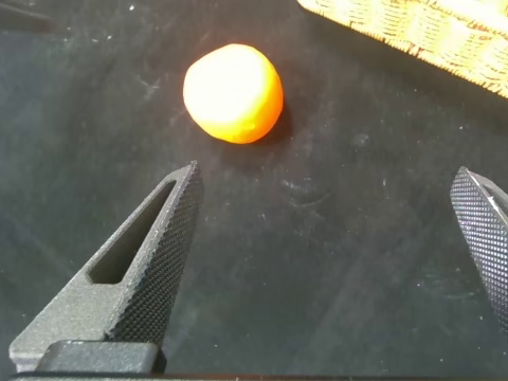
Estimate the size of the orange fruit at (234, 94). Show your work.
Physical size ≈ 7.2 cm
Opposite edges: (213, 52), (256, 139)
Apparent size = sqrt((256 - 213)^2 + (139 - 52)^2) = 97 px
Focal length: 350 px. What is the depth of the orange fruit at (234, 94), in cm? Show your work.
Depth = focal length * physical size / apparent size = 350 * 7.2 / 97 = 26.0 cm
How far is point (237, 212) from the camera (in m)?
0.279
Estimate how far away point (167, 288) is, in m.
0.095
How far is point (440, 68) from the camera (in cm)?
27.5
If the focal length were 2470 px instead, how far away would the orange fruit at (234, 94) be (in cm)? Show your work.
Depth = focal length * physical size / apparent size = 2470 * 7.2 / 97 = 183.3 cm
